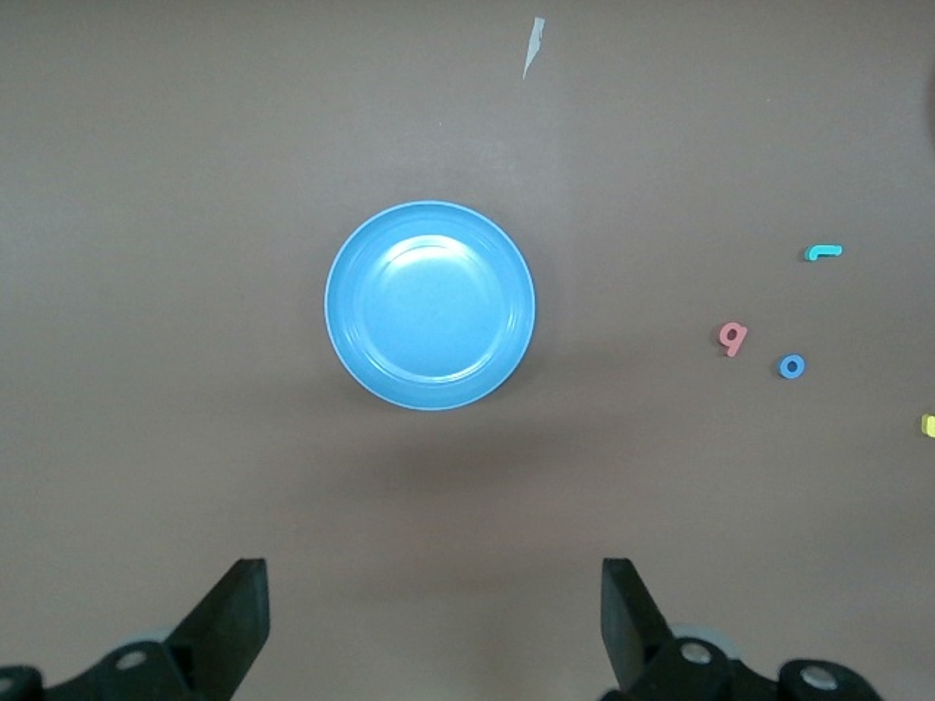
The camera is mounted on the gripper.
1. 90 millimetres: is the blue plate wider than that?
yes
2. From the camera, how far is the blue plate, in mm? Roughly is fine. Spell it out.
five hundred fifty millimetres
